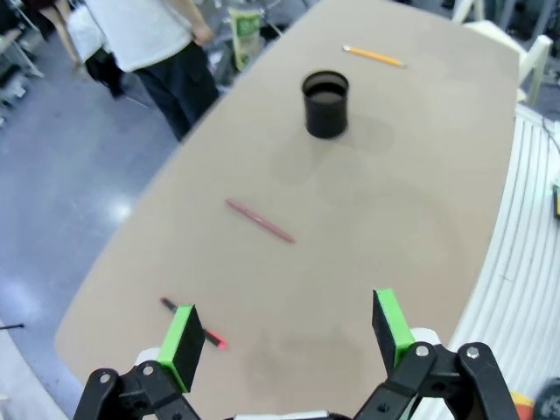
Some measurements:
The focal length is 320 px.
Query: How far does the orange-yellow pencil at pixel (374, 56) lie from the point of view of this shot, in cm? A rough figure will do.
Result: ~64 cm
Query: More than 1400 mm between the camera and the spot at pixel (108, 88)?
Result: Yes
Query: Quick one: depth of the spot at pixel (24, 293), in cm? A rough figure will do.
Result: ~161 cm
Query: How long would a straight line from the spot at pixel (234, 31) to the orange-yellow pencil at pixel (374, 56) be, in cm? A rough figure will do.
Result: ~143 cm
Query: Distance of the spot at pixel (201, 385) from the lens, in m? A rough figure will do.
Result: ~0.43 m
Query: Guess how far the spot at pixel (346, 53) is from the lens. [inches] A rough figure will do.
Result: ~26 in
